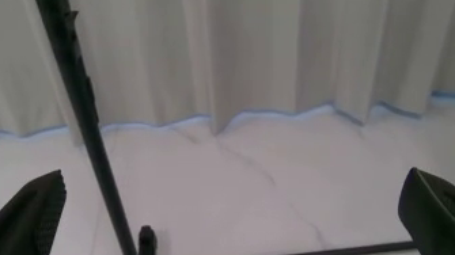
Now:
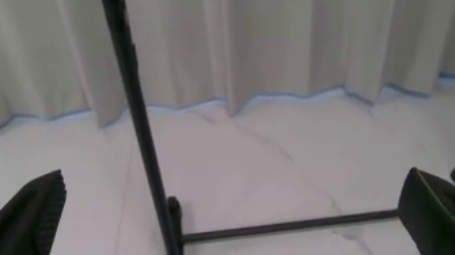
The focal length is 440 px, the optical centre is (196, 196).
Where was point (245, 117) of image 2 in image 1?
[229, 136]
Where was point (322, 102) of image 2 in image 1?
[310, 120]
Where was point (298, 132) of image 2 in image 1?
[284, 153]
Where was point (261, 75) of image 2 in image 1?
[246, 92]
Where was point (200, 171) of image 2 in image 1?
[179, 196]
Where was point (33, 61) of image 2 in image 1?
[4, 75]
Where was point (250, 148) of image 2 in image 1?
[233, 171]
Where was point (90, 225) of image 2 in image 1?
out of view
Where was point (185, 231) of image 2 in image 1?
out of view
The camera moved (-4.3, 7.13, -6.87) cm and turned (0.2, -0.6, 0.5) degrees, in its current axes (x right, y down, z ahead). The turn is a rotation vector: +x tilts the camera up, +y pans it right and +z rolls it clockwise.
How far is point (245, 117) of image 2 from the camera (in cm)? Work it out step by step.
Match in image 1: (229, 136)
Lens distortion: small
Corrected for the turn = (229, 136) rotated by (-0.2, 0.6, -0.5) degrees = (233, 137)
Shift in y = 137 - 117 = 20 px
Pixels from centre = 137 - 196 = -59 px
Depth = (focal length × move down - pixels from centre × move ahead) / shift = (440 × 7.13 - (-59) × (-6.87)) / 20 = (3137.2 - 405.33) / 20 = 2731.87 / 20 = 136.6 cm
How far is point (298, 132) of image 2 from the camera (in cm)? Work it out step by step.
Match in image 1: (284, 153)
Lens distortion: small
Corrected for the turn = (284, 153) rotated by (-0.2, 0.6, -0.5) degrees = (288, 154)
Shift in y = 154 - 132 = 22 px
Pixels from centre = 154 - 196 = -42 px
Depth = (focal length × move down - pixels from centre × move ahead) / shift = (440 × 7.13 - (-42) × (-6.87)) / 22 = (3137.2 - 288.54) / 22 = 2848.66 / 22 = 129.5 cm
